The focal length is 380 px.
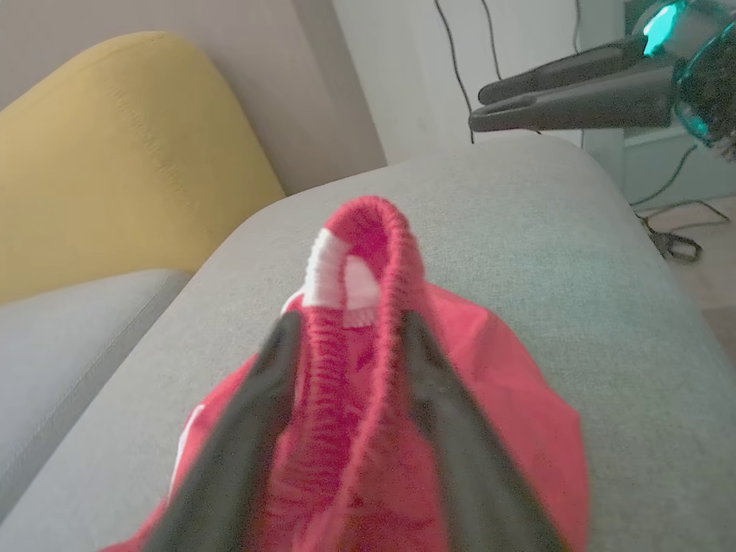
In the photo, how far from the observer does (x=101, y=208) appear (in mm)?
688

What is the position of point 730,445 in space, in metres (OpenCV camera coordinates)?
(0.164, 0.076, 0.165)

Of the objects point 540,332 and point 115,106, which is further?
point 115,106

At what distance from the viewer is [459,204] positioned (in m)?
0.41

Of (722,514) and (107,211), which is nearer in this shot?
(722,514)

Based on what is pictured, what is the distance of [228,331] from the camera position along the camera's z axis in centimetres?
35.7

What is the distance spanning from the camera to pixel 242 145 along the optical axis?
0.73 m

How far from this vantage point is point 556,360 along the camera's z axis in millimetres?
221

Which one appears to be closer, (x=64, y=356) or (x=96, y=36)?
(x=64, y=356)

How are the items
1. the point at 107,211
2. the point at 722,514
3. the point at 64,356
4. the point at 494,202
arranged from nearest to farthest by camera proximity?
the point at 722,514 → the point at 494,202 → the point at 64,356 → the point at 107,211

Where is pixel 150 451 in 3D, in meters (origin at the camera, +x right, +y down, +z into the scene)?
(-0.161, 0.130, 0.261)

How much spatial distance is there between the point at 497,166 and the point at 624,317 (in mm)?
276

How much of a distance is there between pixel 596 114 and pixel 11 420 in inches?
26.14

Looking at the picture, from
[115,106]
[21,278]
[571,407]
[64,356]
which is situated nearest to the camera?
[571,407]

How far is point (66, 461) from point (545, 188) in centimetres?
51.2

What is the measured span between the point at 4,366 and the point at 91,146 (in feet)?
1.29

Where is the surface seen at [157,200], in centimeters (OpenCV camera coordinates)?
(-37.2, -13.4, 64.6)

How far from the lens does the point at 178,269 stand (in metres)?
0.71

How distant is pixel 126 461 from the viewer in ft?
0.86

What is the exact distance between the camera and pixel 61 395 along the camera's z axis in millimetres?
442

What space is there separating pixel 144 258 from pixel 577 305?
770 millimetres

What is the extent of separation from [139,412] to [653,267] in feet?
1.37

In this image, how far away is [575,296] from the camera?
10.19 inches
